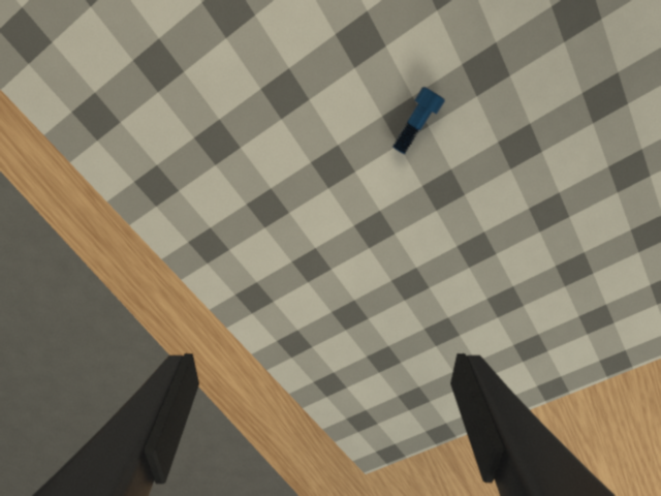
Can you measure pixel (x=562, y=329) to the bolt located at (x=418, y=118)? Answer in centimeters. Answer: 16.3 centimetres.
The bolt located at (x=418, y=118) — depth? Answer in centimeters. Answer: 18.7 centimetres.
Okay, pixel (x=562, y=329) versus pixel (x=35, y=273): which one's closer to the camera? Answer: Pixel (x=562, y=329).
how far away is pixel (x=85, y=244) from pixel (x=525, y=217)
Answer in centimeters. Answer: 24.3 centimetres.
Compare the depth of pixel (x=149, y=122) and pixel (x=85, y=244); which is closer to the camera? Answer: Pixel (x=149, y=122).
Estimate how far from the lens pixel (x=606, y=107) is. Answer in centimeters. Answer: 19.3 centimetres.
